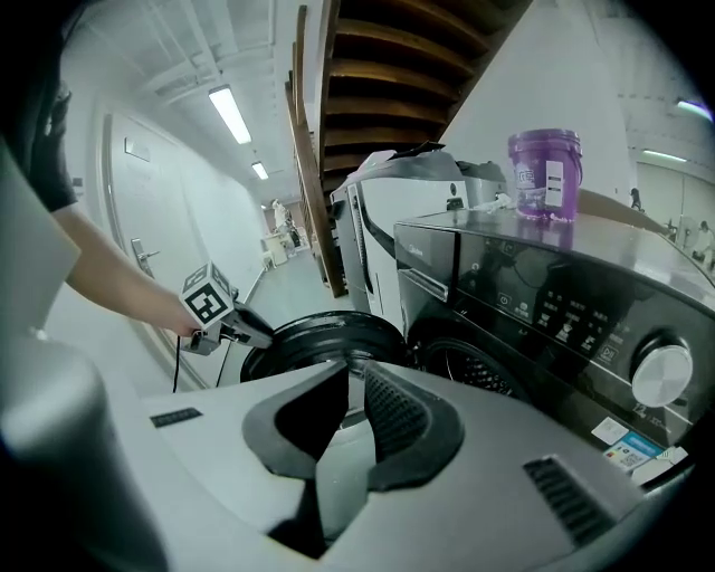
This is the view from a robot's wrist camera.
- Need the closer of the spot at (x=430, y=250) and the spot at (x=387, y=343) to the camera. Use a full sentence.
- Comparing the spot at (x=430, y=250) and the spot at (x=387, y=343), the smaller distance from the camera belongs to the spot at (x=430, y=250).
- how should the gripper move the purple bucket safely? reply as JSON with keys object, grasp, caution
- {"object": "purple bucket", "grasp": "grip the rim or handle firmly and lift straight up", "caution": "keep it upright in case there is something inside"}
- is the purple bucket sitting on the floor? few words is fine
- No, it's on top of the machine.
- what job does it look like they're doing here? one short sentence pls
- Someone seems to be opening or loading a front-load washing machine using hand-held grippers.
